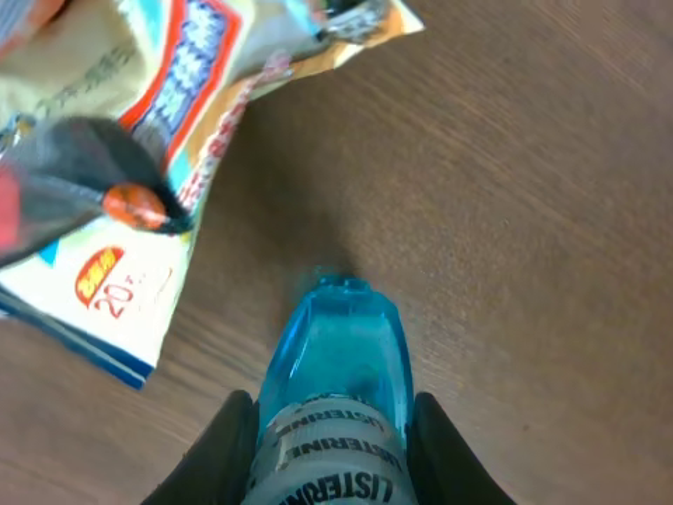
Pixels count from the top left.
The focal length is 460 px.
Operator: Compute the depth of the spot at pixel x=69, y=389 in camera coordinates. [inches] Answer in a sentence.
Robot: The spot at pixel x=69, y=389 has a depth from the camera of 8.4 in.
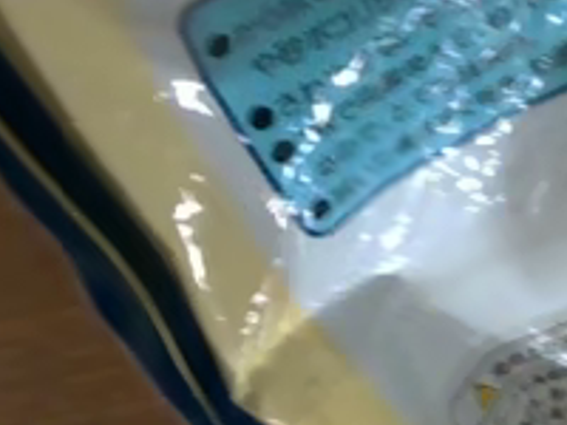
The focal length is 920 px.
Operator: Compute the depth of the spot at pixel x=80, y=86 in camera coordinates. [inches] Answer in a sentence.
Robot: The spot at pixel x=80, y=86 has a depth from the camera of 4.0 in.
